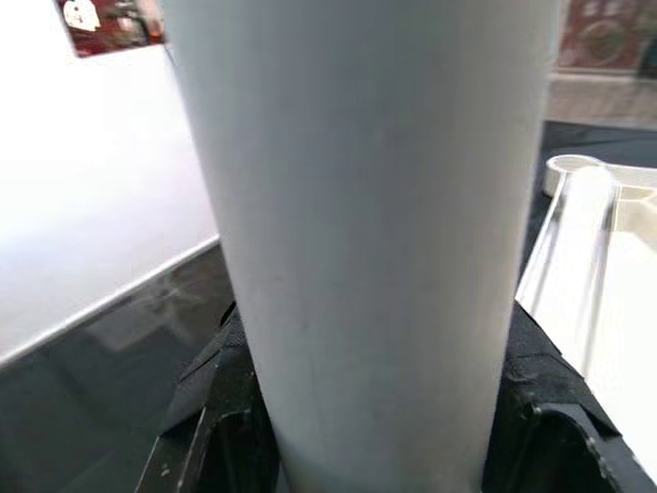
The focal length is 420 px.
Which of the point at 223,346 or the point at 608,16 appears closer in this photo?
the point at 223,346

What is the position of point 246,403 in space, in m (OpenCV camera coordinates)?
(-0.012, 0.023, 0.061)

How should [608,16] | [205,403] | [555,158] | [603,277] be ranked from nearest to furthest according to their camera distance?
1. [205,403]
2. [603,277]
3. [555,158]
4. [608,16]

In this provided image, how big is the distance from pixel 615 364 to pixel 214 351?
28.0 cm

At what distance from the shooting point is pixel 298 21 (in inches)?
1.55

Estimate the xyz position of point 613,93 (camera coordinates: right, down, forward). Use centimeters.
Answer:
(63.9, -34.1, 93.5)

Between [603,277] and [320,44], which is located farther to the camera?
[603,277]

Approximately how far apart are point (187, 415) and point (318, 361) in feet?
0.076

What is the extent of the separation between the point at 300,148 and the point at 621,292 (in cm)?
35.6

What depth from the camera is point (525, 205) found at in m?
0.052

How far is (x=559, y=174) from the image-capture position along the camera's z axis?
51.3 cm

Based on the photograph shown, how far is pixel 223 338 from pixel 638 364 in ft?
0.943

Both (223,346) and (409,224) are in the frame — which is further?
(223,346)

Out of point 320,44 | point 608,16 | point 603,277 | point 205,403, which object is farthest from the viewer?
point 608,16

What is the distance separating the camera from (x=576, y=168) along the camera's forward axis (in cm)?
54.3

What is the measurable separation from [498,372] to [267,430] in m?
0.035

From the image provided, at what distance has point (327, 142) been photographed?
0.044 metres

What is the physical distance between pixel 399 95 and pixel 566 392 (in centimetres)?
5.0

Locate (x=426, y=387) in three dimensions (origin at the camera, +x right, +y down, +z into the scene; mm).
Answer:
(12, 18, 52)

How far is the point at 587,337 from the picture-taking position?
0.921 feet

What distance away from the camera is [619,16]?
895 mm

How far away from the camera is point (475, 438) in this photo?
0.193ft

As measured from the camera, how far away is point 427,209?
0.046 m
